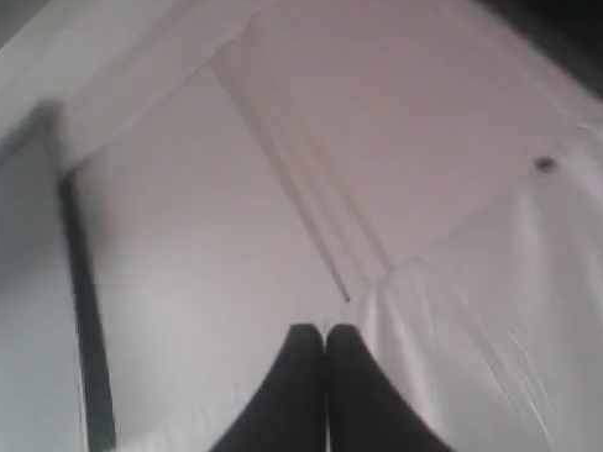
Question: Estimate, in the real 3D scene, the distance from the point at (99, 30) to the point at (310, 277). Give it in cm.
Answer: I get 47.2 cm.

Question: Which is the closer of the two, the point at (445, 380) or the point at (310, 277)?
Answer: The point at (445, 380) is nearer.

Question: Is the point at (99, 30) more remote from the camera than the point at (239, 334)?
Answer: yes

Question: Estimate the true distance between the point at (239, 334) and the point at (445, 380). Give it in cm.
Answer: roughly 25.5 cm

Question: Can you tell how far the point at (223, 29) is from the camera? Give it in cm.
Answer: Its depth is about 85.4 cm.

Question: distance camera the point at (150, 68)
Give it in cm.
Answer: Estimated at 88.9 cm.

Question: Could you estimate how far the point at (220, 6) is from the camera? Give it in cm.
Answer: Looks like 82.3 cm.

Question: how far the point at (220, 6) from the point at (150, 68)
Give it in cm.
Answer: It comes to 14.6 cm.

